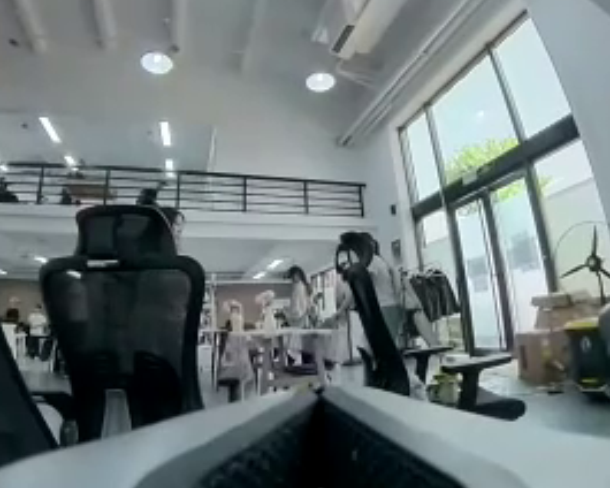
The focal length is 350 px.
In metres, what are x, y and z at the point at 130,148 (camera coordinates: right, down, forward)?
(-3.238, -1.721, 5.835)

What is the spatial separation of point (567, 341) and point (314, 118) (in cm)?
596.1

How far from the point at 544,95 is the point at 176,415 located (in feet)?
15.09

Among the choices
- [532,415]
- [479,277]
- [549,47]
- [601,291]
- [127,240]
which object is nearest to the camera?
[127,240]

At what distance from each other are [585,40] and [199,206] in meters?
5.99

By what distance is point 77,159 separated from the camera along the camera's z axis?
5.52 metres

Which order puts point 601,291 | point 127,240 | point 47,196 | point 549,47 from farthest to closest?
1. point 47,196
2. point 549,47
3. point 601,291
4. point 127,240

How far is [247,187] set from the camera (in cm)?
622.4

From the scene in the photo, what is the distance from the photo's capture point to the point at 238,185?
20.326 feet

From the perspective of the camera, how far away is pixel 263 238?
615.2cm

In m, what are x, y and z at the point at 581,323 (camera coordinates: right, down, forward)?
(2.237, 0.690, 2.375)

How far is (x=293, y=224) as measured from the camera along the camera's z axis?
6.37m

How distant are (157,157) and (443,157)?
504.1 centimetres

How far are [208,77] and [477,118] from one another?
16.212ft

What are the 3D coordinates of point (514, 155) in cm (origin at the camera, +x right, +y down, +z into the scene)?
(262.2, -107.0, 384.6)

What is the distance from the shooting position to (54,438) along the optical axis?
307 mm

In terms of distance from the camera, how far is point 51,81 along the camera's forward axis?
5.21 meters

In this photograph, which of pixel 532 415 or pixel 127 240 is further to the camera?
pixel 532 415

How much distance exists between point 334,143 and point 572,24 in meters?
4.88

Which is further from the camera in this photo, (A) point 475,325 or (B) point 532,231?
(A) point 475,325

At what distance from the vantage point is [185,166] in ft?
20.09

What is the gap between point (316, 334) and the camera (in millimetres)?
2282
